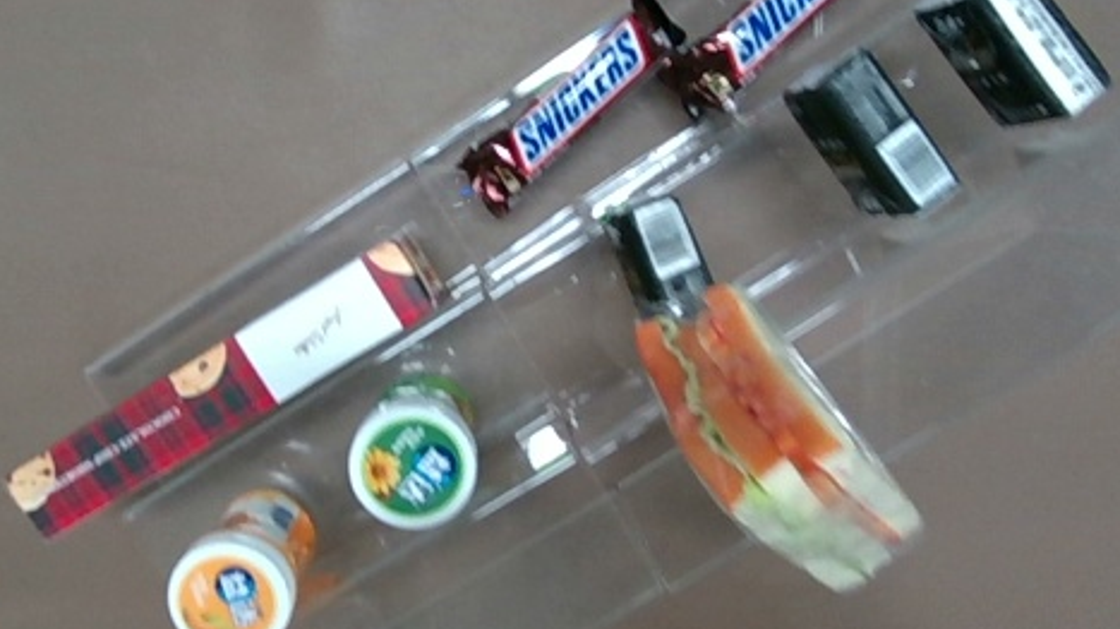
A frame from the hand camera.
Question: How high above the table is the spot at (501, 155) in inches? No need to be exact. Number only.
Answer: 2

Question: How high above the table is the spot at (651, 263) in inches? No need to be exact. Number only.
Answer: 6

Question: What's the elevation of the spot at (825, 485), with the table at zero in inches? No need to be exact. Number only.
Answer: 10

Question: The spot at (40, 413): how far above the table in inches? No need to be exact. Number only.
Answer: 0

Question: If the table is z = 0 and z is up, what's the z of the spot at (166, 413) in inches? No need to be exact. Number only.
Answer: 4

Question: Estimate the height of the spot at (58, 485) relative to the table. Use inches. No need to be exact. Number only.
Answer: 4

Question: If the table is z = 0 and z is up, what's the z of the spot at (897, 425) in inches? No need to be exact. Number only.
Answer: 0

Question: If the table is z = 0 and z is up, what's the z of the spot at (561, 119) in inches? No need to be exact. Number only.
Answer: 2

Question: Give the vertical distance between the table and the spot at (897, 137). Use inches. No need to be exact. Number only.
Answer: 6

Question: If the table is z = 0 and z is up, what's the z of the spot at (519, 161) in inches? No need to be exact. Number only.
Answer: 2

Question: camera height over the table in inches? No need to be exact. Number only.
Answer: 22

